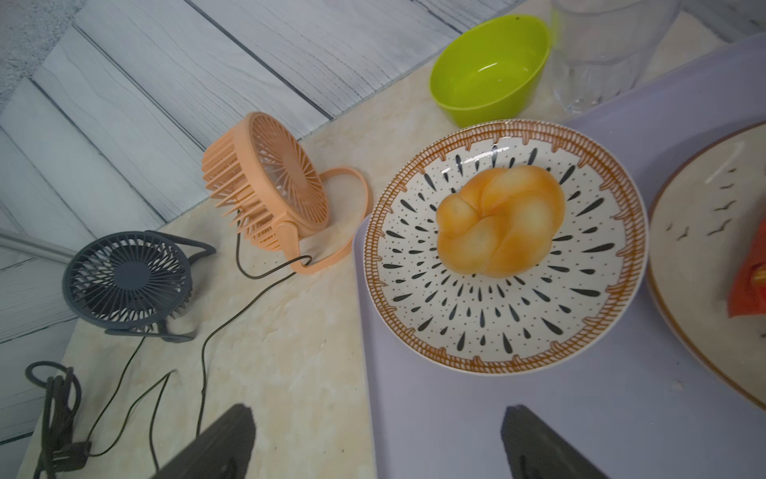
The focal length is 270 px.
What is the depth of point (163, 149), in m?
0.46
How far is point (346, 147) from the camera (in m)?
0.39
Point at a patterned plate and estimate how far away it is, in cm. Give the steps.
Pixel: (482, 325)
Endpoints: (493, 122), (518, 372)
Size in the image = √((518 − 493)² + (372 − 122)²) = 251 px
True size ≈ 19.1 cm
Distance from the camera = focal length × true size / size in the image = 270 × 19.1 / 251 = 20.5 cm
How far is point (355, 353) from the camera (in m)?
0.27
